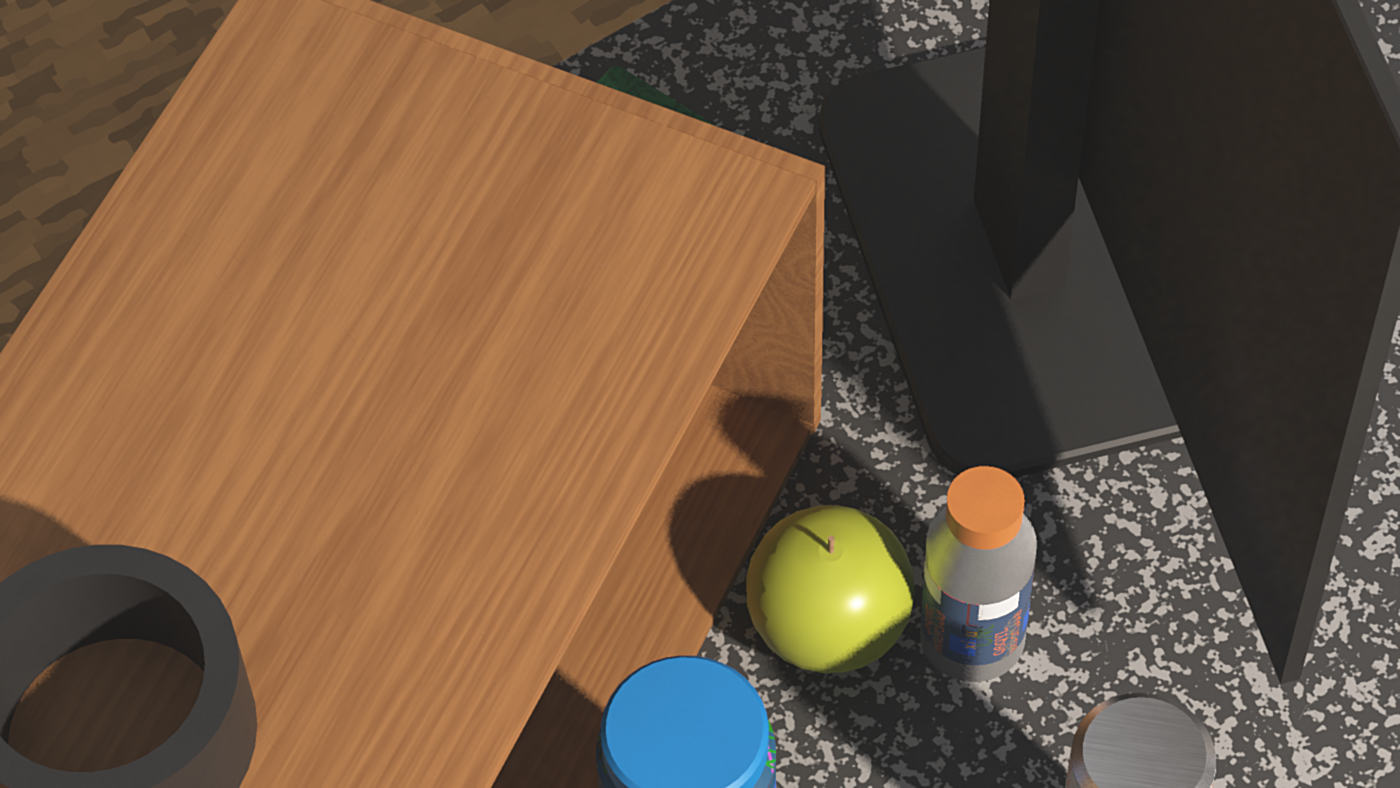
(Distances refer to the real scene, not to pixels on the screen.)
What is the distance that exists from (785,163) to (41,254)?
1107mm

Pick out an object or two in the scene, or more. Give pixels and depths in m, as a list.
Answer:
- bottle (978, 577): 1.374 m

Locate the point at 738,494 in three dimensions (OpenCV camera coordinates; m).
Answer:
(0.016, 0.043, 1.485)

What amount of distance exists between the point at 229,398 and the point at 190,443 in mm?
23

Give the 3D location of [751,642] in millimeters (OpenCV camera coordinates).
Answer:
(21, 103, 1456)

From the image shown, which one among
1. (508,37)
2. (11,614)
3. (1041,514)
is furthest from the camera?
(508,37)

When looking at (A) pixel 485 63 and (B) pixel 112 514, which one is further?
(A) pixel 485 63

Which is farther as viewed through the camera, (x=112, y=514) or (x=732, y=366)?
(x=732, y=366)

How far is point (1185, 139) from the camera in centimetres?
129.6

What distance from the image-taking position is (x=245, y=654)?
1246 mm

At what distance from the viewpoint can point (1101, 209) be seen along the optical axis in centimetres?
144.5

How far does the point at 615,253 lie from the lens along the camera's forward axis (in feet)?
4.377

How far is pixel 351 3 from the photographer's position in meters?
1.400

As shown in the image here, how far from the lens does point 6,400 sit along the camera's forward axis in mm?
1305

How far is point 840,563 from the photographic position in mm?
1403

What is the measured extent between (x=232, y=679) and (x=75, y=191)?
49.04 inches

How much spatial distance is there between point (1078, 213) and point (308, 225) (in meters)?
0.382

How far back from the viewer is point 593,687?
1.438 m
